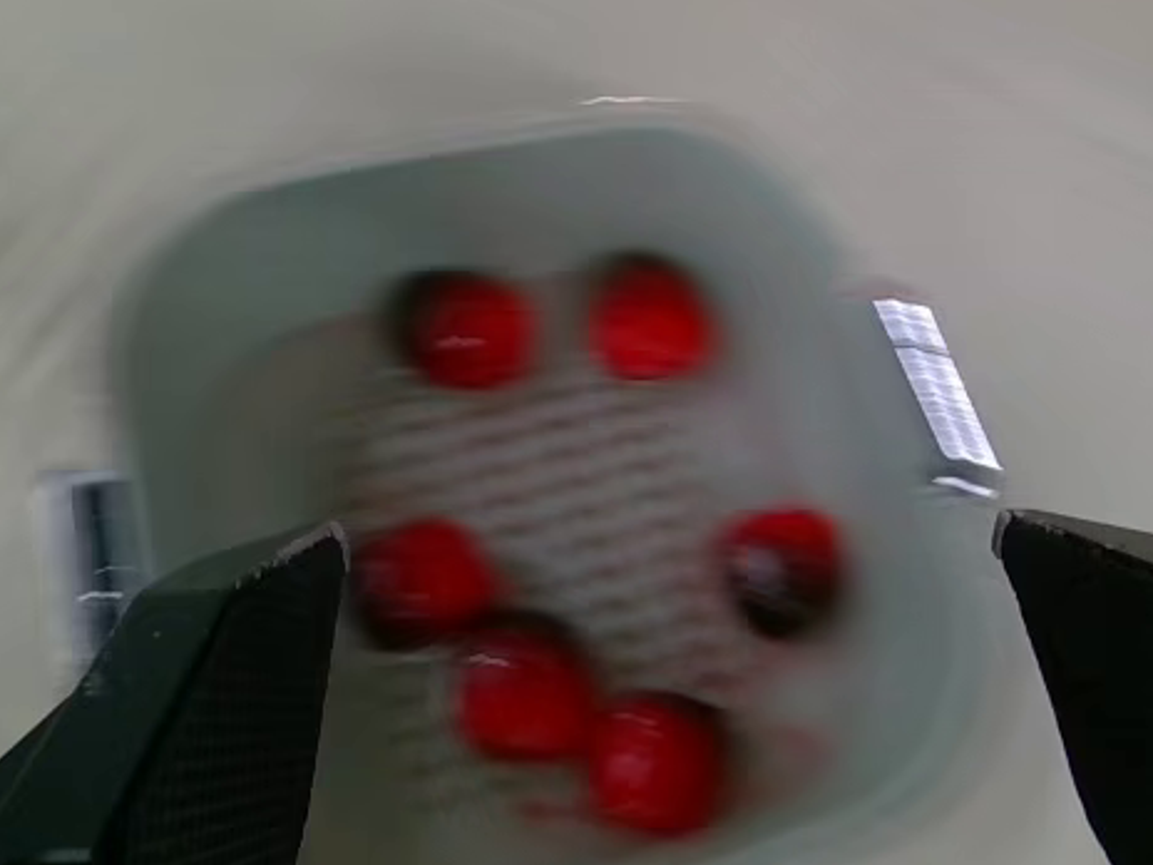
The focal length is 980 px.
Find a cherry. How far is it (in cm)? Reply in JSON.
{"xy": [657, 754], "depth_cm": 19.8}
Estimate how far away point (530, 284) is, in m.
0.231
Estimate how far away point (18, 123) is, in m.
0.269
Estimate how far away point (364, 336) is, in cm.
23.2
